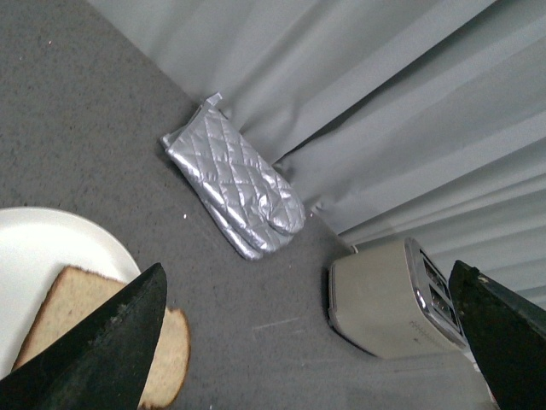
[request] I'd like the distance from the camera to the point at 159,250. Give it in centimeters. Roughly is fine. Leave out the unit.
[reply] 39
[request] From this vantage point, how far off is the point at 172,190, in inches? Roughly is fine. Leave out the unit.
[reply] 17
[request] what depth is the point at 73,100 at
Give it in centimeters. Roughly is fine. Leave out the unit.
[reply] 37
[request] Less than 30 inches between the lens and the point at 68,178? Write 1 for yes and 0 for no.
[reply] 1
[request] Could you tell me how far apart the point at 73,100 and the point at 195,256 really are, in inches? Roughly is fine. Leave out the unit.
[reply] 9
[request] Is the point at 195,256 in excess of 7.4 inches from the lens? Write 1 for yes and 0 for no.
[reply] 1
